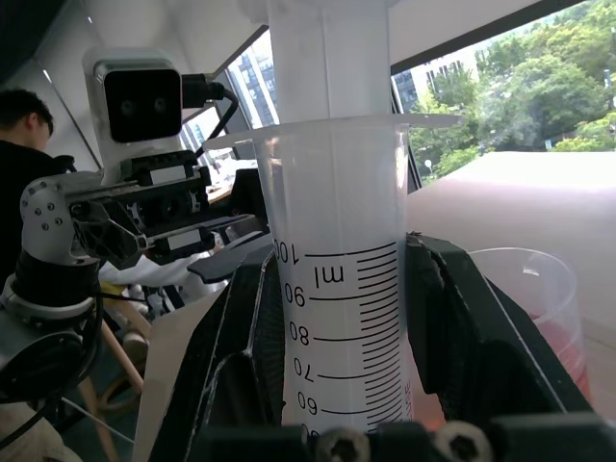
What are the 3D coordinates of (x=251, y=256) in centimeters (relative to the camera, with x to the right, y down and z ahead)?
(-1.3, 0.6, 9.1)

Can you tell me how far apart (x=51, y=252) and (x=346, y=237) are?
0.882 ft

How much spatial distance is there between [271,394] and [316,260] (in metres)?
0.029

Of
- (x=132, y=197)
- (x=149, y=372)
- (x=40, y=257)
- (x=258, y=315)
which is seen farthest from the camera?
(x=149, y=372)

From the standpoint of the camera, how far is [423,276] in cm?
7.6

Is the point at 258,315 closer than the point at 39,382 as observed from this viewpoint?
Yes

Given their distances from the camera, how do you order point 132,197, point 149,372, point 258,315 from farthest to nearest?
point 149,372 → point 132,197 → point 258,315

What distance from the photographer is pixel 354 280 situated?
0.083 metres

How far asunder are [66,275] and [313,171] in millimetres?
280

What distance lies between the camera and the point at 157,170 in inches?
7.79

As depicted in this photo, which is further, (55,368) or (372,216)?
(55,368)

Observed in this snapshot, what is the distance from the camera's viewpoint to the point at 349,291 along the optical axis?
84 mm

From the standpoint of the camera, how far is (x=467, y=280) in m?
0.070

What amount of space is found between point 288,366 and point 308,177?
0.156 feet

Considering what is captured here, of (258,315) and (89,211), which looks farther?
(89,211)

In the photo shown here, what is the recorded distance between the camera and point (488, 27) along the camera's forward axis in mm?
742

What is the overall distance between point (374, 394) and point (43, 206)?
0.263m

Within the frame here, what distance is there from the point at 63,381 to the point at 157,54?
0.273m

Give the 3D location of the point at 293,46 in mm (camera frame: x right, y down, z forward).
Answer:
(-3, -39, 79)

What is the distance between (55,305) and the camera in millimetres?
291

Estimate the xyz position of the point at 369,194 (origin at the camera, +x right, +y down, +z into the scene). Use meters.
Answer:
(0.013, -0.008, 0.081)

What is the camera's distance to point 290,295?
89 mm

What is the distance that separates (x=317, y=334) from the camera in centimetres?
8.8
